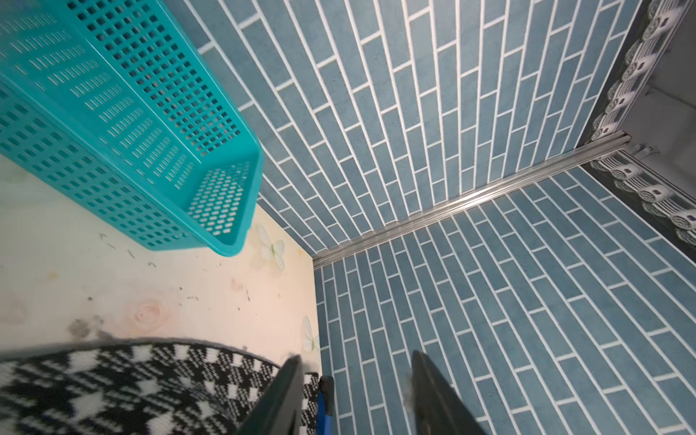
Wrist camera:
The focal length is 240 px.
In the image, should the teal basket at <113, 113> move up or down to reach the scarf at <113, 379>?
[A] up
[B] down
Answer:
B
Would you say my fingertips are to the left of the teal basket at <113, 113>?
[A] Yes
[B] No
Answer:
B
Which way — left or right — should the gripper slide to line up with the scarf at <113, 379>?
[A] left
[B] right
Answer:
A
